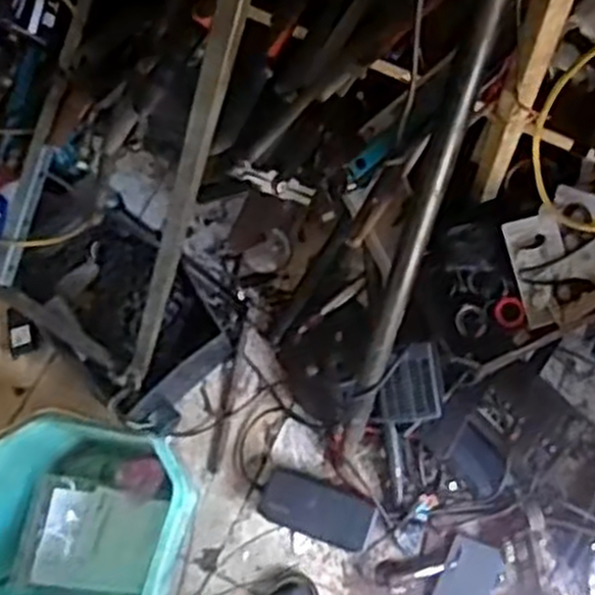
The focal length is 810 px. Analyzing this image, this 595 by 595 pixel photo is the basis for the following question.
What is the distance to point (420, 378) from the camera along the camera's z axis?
3.866 ft

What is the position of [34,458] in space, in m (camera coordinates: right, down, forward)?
(-0.369, 0.225, 1.276)

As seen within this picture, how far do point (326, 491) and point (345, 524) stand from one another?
0.193 ft

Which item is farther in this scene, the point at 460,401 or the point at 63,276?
the point at 63,276

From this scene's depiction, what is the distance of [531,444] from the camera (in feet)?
3.99

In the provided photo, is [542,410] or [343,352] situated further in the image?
[343,352]

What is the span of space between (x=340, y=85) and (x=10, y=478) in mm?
742

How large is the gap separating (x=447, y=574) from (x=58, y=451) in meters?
0.62

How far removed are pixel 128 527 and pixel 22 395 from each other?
289 mm

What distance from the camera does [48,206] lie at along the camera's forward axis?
141.8 centimetres

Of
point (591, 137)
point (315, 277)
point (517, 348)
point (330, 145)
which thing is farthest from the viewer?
point (315, 277)

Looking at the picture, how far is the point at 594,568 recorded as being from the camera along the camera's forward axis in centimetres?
128.7

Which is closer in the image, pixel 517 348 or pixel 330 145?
pixel 517 348

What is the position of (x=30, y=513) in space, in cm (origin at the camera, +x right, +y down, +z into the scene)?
(-37.8, 30.6, 129.7)

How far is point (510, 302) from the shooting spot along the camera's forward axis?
1173 mm

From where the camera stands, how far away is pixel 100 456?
139.8 cm

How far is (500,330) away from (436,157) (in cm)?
44.2

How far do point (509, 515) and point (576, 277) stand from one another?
1.313 ft

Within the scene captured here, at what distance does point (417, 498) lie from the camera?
1348mm

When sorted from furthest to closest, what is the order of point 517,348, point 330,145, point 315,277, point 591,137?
point 315,277 > point 330,145 > point 517,348 > point 591,137

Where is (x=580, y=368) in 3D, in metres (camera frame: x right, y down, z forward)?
(0.476, 0.122, 1.343)

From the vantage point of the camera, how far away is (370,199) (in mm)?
886

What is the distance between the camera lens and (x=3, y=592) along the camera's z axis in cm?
127.3
